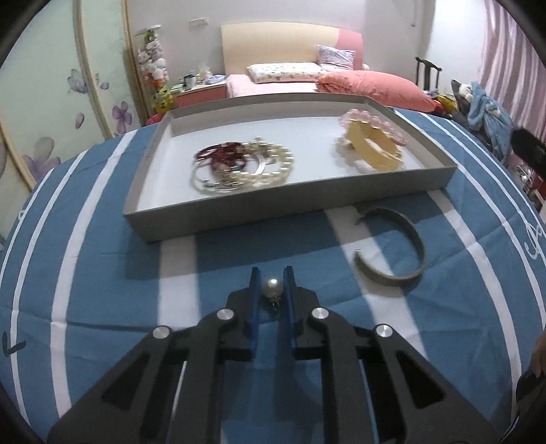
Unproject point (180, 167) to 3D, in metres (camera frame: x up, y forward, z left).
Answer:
(0.059, 0.205, 0.099)

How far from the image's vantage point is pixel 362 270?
13.0 centimetres

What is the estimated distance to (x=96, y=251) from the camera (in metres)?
0.14

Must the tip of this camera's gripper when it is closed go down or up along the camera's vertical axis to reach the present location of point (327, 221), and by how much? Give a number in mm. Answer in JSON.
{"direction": "up", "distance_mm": 36}

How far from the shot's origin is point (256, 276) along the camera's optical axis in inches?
4.37

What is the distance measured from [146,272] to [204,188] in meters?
0.09

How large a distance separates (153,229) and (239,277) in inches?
2.79

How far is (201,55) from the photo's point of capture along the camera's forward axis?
4.704ft

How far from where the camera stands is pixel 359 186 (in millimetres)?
147

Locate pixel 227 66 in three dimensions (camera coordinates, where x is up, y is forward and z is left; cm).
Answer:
(146.8, 153.8, 42.1)

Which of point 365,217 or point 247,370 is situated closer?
point 247,370

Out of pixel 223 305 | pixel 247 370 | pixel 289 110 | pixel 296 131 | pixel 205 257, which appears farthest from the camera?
pixel 289 110

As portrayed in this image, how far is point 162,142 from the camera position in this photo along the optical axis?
214 millimetres

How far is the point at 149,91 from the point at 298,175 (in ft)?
6.85

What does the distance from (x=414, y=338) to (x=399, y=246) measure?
7.2 cm

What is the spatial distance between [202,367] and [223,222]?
0.11 m

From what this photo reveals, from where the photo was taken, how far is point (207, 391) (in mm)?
41

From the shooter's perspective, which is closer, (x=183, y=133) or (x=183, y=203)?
(x=183, y=203)

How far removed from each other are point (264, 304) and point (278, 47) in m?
2.19

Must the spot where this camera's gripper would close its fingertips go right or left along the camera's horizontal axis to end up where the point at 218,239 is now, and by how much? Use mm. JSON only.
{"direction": "left", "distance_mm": 38}

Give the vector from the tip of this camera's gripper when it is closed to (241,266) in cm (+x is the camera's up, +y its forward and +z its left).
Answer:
(0.6, 0.4, 2.0)

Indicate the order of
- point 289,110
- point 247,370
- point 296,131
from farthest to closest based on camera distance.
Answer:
1. point 289,110
2. point 296,131
3. point 247,370

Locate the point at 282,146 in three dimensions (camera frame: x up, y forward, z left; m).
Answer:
(0.079, 0.208, -0.010)

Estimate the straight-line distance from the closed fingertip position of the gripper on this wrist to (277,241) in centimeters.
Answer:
2.7

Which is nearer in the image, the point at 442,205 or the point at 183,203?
the point at 183,203

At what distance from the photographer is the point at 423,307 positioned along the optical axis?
108 millimetres

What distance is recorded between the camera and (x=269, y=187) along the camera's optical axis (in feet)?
0.43
